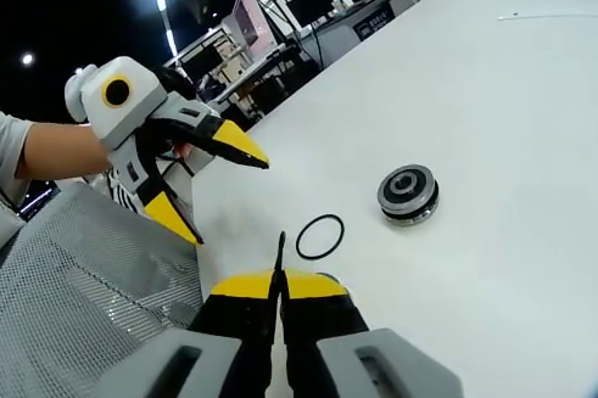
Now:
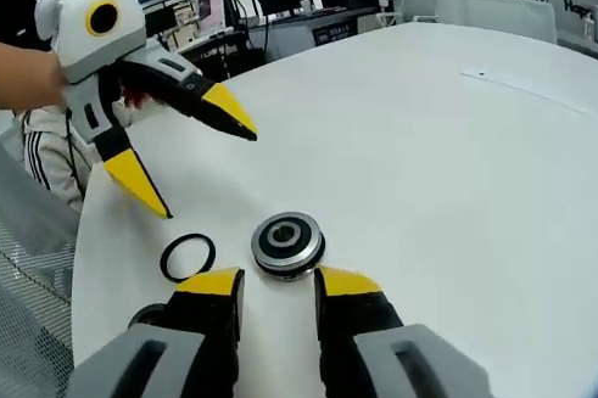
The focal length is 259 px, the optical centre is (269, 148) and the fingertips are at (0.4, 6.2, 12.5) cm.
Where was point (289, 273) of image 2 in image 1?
[413, 215]
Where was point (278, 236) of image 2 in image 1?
[398, 186]
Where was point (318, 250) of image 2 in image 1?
[433, 192]
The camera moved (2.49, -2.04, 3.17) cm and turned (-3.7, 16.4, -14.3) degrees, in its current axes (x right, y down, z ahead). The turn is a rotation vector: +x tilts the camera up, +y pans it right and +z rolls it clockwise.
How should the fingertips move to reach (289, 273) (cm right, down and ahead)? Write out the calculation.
Same point in image 1: (413, 215)
Lens distortion: large, but it has little effect on this depth
Corrected for the turn = (413, 215) rotated by (3.7, -16.4, 14.3) degrees = (310, 213)
Parallax in y = 213 - 273 = -60 px
Pixels from centre = 213 - 148 = 65 px
Depth = (focal length · move down - pixels from centre · move ahead) / parallax = (259 · (-2.04) - 65 · 3.17) / (-60) = (-528.36 - 206.05) / (-60) = -734.41 / (-60) = 12.2 cm
Right of the camera ≈ 1.0 cm
Down from the camera ≈ 6.5 cm
Offset = (right, down, depth) - fingertips = (1.0, 6.5, 12.2) - (0.4, 6.2, 12.5) = (0.6, 0.3, -0.3) cm
Would closing now pinch that exact spot? yes
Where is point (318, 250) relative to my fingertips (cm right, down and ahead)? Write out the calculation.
Same point in image 1: (433, 192)
Lens distortion: too large to triangulate
Estimated depth ≈ 13.6 cm
Right of the camera ≈ 2.7 cm
Down from the camera ≈ 5.7 cm
Offset = (right, down, depth) - fingertips = (2.7, 5.7, 13.6) - (0.4, 6.2, 12.5) = (2.3, -0.5, 1.1) cm
Would closing now pinch that exact spot? maybe
